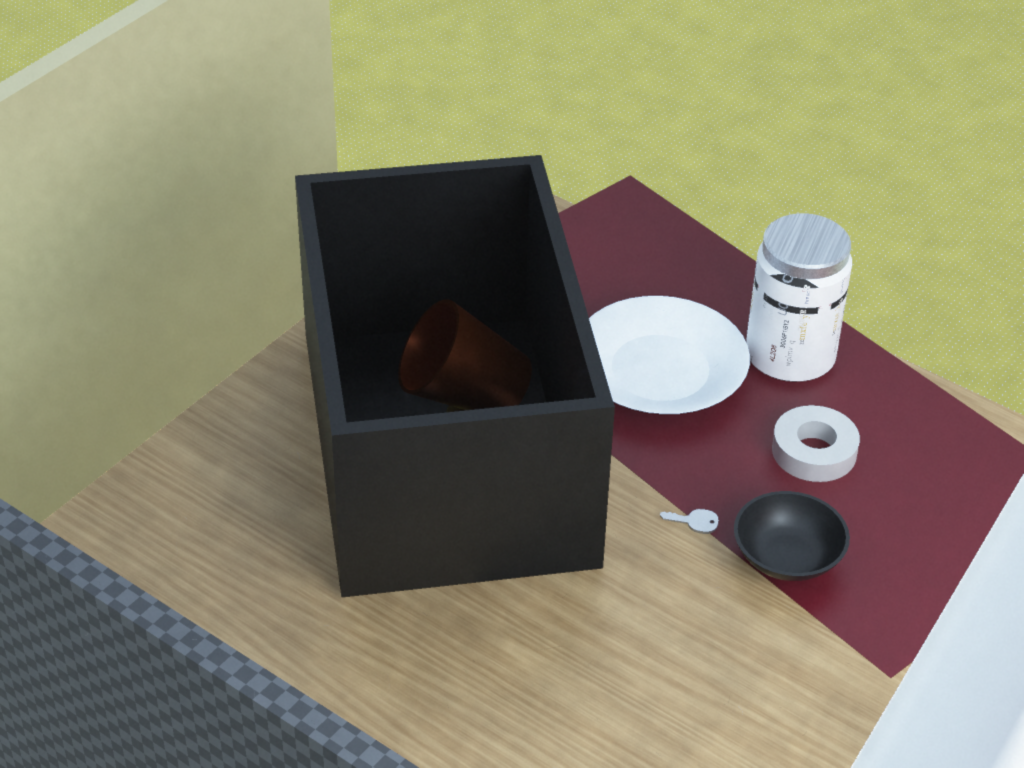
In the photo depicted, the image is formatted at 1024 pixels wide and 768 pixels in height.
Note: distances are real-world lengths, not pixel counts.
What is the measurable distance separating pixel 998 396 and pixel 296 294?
1255 mm

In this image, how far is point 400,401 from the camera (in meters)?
1.680

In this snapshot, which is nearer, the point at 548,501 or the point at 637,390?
the point at 548,501

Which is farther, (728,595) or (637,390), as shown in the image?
(637,390)

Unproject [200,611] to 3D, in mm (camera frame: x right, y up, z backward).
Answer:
(-232, -169, -1515)

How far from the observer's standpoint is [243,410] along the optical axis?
1674mm

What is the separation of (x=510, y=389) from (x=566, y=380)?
5.3 centimetres

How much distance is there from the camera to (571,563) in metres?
1.543

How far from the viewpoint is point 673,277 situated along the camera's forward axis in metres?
1.808

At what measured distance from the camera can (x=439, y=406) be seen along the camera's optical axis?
66.02 inches

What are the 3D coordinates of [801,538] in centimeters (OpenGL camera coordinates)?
(22.4, -11.9, -157.4)

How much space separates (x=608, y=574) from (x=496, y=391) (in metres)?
0.168

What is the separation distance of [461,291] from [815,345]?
0.300 m

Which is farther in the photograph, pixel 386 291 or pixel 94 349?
pixel 94 349

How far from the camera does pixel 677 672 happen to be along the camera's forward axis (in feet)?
4.859

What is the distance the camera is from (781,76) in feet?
11.662

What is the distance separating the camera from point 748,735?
4.726 ft
